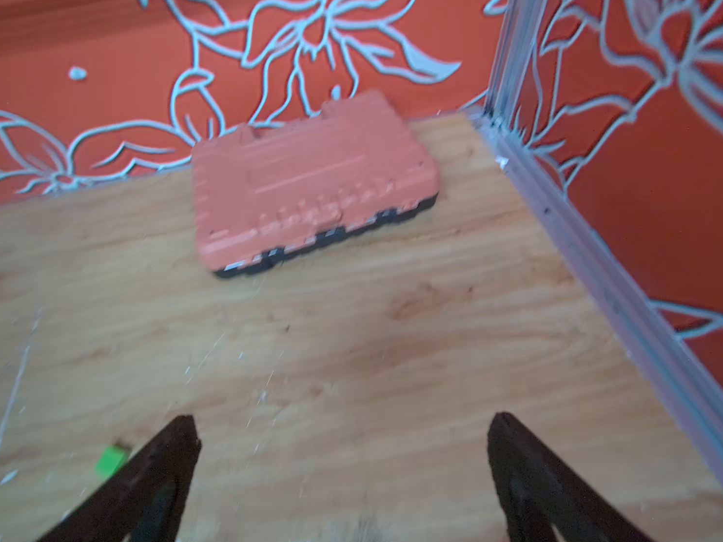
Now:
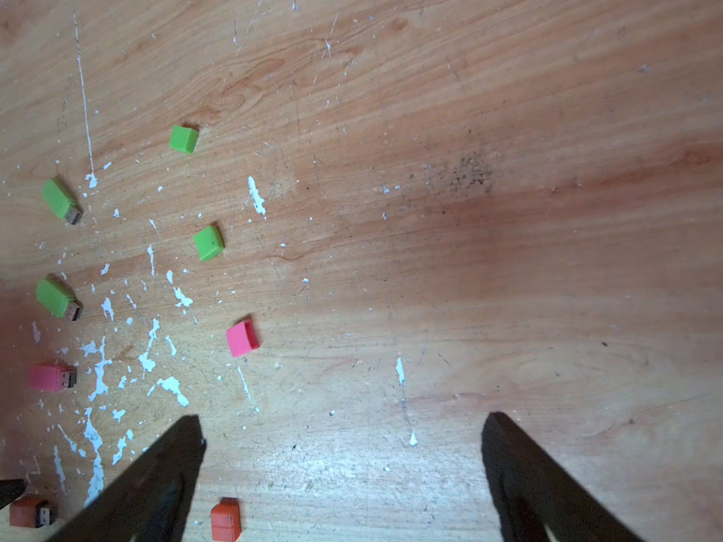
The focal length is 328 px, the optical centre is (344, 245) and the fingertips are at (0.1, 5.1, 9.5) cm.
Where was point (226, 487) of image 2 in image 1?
out of view
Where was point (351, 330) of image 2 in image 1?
out of view
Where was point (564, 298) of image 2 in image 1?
out of view
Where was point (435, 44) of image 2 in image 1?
[341, 412]
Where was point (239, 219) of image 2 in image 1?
out of view
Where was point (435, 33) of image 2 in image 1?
[341, 403]
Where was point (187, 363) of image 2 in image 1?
out of view
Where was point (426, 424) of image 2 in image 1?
out of view
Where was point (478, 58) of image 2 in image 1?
[370, 430]
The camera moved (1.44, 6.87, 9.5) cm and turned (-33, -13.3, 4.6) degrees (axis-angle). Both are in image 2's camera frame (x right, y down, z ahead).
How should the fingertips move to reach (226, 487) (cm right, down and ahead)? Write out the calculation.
Match in image 1: out of view, so can't triangulate
Estimated depth: about 21.4 cm
Right of the camera: about -7.7 cm
Down from the camera: about 14.7 cm
Offset = (right, down, depth) - fingertips = (-7.7, 14.7, 21.4) - (0.1, 5.1, 9.5) = (-7.8, 9.6, 11.9) cm
Between the fingers? no
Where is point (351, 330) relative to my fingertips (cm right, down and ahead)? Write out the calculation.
Match in image 1: out of view, so can't triangulate
Estimated depth: about 19.3 cm
Right of the camera: about 0.4 cm
Down from the camera: about 4.6 cm
Offset = (right, down, depth) - fingertips = (0.4, 4.6, 19.3) - (0.1, 5.1, 9.5) = (0.3, -0.5, 9.8) cm
Between the fingers? no
